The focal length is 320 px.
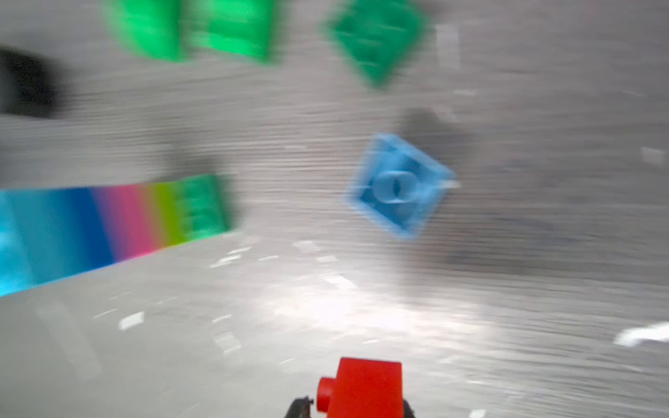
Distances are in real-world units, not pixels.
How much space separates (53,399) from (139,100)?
0.273 m

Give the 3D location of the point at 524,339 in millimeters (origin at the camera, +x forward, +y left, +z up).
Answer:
(143, -92, -59)

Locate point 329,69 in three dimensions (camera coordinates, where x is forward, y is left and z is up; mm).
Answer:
(164, 2, 64)

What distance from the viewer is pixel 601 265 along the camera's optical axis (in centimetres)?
12.8

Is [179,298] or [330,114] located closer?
[330,114]

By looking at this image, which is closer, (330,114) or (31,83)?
(330,114)

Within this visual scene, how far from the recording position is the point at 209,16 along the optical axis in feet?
0.533

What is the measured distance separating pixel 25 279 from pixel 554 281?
20.7 centimetres

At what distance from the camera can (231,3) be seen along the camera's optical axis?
0.517 ft

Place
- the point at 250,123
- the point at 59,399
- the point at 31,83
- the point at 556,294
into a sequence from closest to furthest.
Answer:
the point at 556,294
the point at 250,123
the point at 31,83
the point at 59,399

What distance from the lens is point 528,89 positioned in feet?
0.437

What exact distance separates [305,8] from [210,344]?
0.652ft

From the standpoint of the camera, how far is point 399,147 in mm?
134

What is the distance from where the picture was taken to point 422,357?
0.162 m

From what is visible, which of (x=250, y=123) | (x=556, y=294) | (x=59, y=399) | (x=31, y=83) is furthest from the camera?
(x=59, y=399)

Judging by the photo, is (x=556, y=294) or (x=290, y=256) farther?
(x=290, y=256)

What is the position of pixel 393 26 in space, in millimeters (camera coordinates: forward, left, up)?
(132, -24, 68)

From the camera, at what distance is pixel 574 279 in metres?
0.133

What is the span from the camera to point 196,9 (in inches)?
7.34

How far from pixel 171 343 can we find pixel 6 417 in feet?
0.845

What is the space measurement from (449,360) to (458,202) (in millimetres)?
78

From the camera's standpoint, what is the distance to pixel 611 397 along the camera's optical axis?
131 mm

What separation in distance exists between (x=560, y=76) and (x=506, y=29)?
1.14 inches
